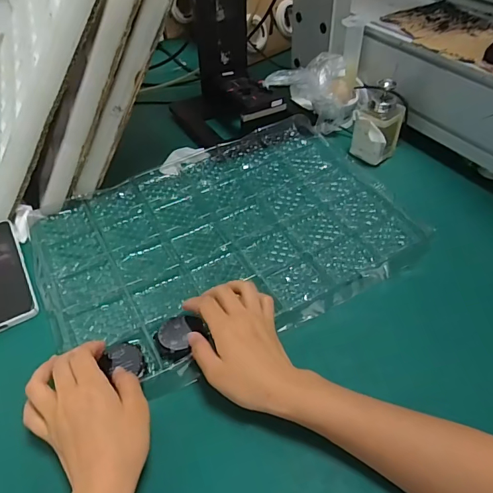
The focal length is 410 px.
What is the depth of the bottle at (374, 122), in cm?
60.7
